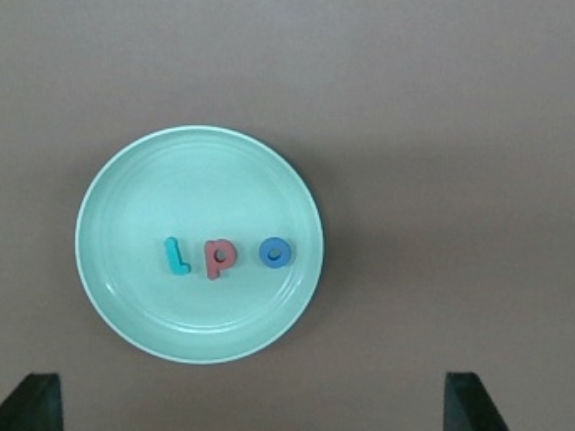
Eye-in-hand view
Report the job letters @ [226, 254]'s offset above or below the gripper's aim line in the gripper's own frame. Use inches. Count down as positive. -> 2.5
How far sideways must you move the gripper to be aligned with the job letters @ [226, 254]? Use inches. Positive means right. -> -1.9
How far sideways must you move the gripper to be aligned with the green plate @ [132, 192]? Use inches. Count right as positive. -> -4.9
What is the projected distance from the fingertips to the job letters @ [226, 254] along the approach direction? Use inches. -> 14.4
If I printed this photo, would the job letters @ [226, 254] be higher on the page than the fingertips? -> yes
